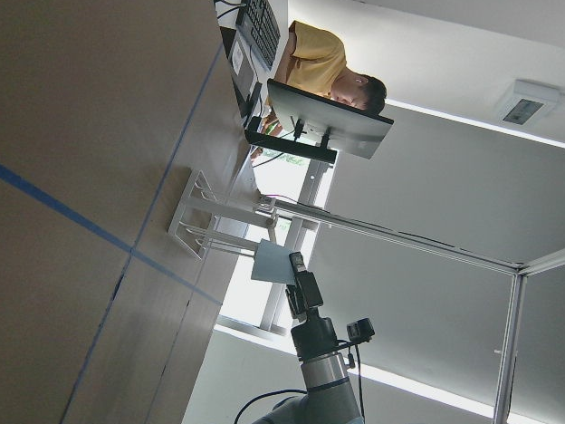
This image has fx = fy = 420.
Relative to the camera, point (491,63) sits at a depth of 90.3 inches.
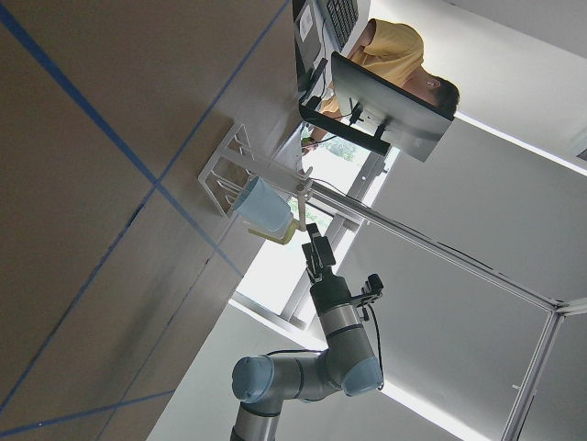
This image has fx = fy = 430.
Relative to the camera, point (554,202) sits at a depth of 102.8 inches.
